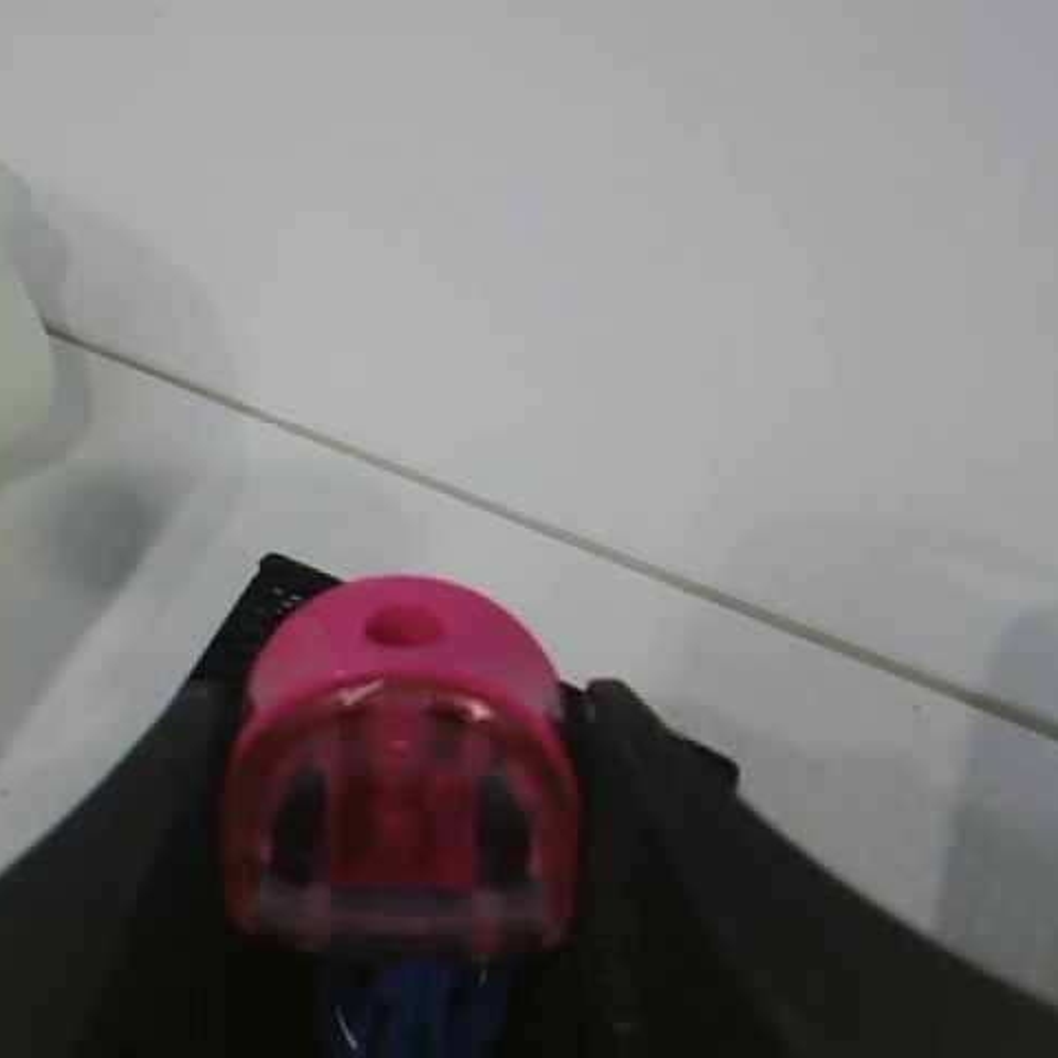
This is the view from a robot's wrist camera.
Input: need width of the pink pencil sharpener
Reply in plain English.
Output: I'd estimate 32 millimetres.
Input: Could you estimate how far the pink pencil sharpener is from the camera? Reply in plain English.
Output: The camera is 98 millimetres from the pink pencil sharpener.
